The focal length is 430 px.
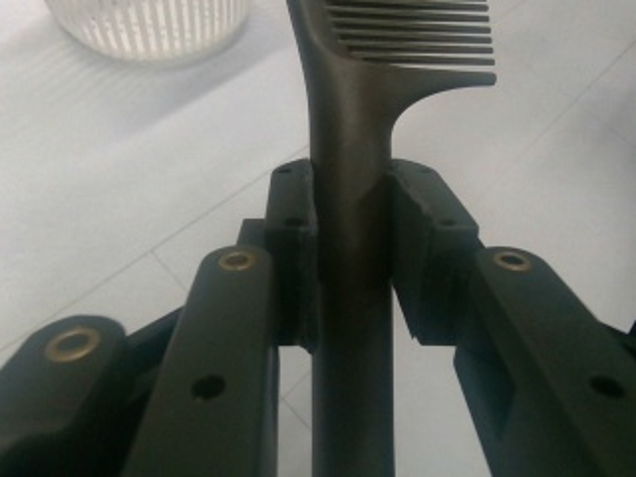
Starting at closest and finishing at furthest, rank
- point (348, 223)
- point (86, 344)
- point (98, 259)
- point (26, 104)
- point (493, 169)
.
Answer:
point (86, 344) → point (348, 223) → point (98, 259) → point (26, 104) → point (493, 169)

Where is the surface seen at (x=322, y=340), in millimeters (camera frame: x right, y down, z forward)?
(1, 23, 98)

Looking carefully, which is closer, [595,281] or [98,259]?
[98,259]

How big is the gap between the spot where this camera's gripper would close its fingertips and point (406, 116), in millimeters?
196

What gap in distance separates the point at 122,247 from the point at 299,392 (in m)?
0.107

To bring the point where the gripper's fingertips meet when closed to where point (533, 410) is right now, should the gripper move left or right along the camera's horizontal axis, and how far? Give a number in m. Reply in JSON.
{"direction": "right", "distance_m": 0.023}

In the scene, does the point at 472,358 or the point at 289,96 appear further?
the point at 289,96

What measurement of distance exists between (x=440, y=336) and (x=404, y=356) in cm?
12.5

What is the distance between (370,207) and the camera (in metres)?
0.097

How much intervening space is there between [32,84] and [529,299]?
0.273 meters

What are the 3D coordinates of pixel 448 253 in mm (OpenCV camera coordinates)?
(24, 3, 81)

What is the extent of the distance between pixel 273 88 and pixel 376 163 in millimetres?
196

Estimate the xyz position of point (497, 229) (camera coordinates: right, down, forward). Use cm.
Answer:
(10.6, -0.5, 25.2)

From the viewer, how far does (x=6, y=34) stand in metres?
0.251

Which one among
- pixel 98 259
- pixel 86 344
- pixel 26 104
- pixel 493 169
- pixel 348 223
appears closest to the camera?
pixel 86 344

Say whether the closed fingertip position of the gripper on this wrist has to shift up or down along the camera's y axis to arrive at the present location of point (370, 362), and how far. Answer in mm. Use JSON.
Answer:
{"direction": "down", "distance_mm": 32}

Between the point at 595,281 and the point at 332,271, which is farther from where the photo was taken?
the point at 595,281

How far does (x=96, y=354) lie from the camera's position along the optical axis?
6.1cm

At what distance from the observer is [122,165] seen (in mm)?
225

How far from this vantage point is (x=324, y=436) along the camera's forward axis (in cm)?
9.8

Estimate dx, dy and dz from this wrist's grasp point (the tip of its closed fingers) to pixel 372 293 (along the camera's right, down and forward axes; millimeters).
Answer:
(7, 17, -10)

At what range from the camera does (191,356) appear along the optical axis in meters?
0.058

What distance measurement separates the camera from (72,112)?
0.235 meters

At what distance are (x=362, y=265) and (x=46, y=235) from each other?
17.1 centimetres

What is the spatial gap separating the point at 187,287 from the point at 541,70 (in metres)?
0.310

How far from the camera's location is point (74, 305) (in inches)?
7.44

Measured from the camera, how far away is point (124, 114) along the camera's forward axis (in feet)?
0.789
